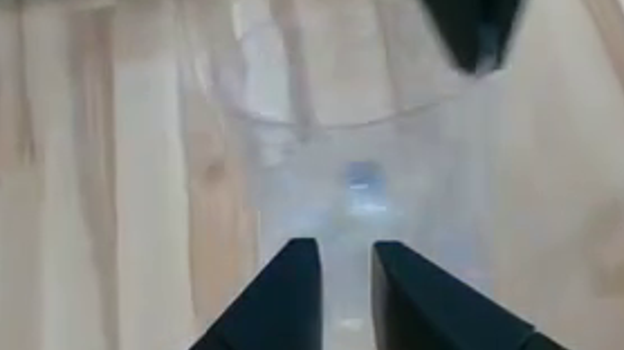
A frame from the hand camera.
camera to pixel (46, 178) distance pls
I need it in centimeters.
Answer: about 47.4 cm
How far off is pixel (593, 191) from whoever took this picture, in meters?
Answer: about 0.442 m
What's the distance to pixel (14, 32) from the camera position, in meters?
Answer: about 0.530 m
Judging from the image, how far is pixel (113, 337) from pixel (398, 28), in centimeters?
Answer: about 27.7 cm
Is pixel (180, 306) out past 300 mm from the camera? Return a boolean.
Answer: true
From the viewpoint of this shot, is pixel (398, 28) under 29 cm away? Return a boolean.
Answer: false
